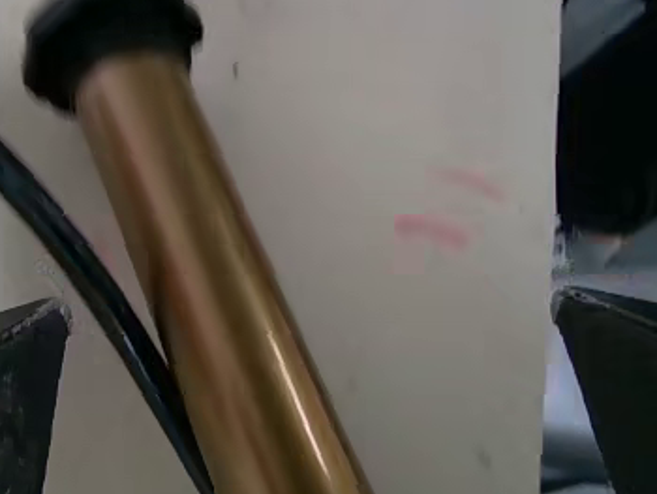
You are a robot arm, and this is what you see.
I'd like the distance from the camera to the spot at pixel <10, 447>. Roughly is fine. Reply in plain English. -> As far as I can tell, the spot at pixel <10, 447> is 76 millimetres from the camera.
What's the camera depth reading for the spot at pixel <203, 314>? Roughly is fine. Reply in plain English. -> In this image, the depth of the spot at pixel <203, 314> is roughly 140 millimetres.
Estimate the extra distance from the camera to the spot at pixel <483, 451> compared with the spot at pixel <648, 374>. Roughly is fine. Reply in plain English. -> Relative to the spot at pixel <648, 374>, the spot at pixel <483, 451> is further back by 112 millimetres.
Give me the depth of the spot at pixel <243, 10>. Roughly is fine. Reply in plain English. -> The z-distance from the camera to the spot at pixel <243, 10> is 234 millimetres.
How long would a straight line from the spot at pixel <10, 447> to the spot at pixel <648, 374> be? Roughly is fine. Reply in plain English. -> As the crow flies, the spot at pixel <10, 447> to the spot at pixel <648, 374> is 71 millimetres.
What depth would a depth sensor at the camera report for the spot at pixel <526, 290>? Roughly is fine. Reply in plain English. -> Looking through the camera, the spot at pixel <526, 290> is about 227 millimetres away.
